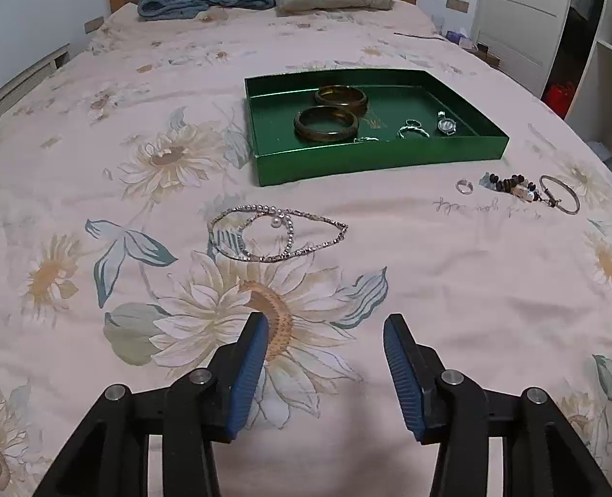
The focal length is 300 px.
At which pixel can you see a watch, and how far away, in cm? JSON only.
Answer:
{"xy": [445, 124], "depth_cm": 32.7}

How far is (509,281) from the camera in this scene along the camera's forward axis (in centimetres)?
19.7

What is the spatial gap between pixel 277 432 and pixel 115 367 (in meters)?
0.111

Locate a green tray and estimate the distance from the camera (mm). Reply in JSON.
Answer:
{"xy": [381, 157], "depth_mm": 269}

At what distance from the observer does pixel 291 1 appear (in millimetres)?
906

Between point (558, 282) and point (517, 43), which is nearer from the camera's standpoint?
point (558, 282)

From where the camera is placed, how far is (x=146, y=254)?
8.24 inches

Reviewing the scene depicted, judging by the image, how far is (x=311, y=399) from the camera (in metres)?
0.150

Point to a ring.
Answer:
[463,185]

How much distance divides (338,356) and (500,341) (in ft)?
0.380

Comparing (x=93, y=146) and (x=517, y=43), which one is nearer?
(x=93, y=146)

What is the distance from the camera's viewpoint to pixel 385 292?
193mm

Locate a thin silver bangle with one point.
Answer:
(560, 200)

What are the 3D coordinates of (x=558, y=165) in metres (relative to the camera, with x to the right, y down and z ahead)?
(0.367, -0.121, 0.306)

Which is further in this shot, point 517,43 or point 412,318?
point 517,43

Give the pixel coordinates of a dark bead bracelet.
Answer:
(511,185)

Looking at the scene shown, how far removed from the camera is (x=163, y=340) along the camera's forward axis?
0.549 ft

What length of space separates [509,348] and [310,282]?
150 millimetres

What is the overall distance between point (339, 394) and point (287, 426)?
0.034 m

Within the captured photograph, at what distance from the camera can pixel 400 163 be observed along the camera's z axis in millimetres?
278

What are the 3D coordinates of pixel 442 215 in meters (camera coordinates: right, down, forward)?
(0.119, -0.029, 0.239)

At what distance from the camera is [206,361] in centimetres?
16.1
